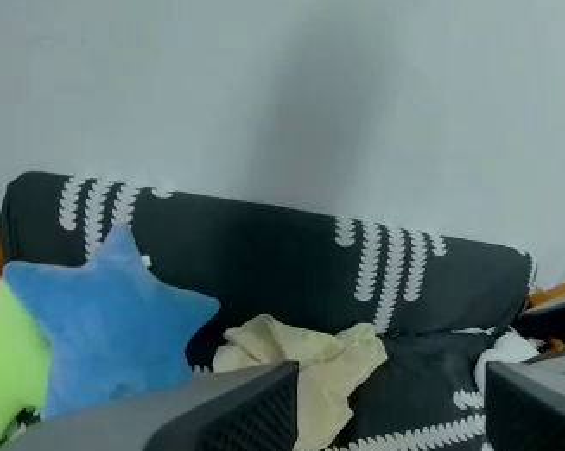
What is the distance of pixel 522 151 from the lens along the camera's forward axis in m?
0.507

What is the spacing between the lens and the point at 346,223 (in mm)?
572

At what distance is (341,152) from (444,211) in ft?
1.053

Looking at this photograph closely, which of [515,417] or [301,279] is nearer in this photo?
[515,417]

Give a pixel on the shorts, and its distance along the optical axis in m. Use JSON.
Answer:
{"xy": [310, 362], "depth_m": 0.480}

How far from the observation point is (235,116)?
0.513 meters

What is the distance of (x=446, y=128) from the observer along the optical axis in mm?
505

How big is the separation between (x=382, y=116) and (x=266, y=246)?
1.194ft

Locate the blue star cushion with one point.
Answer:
(99, 317)

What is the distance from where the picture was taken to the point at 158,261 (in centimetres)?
53.7

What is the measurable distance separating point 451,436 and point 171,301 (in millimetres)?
565

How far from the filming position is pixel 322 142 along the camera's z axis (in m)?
0.531

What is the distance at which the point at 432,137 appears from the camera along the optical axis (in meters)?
0.514

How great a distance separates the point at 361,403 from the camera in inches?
16.87

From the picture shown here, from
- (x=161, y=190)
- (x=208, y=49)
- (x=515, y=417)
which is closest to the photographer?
(x=515, y=417)

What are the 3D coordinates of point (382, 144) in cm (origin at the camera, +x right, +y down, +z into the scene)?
(20.7, -18.2, 52.8)

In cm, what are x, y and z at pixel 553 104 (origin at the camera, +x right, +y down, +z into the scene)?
(73.5, -38.7, 44.2)
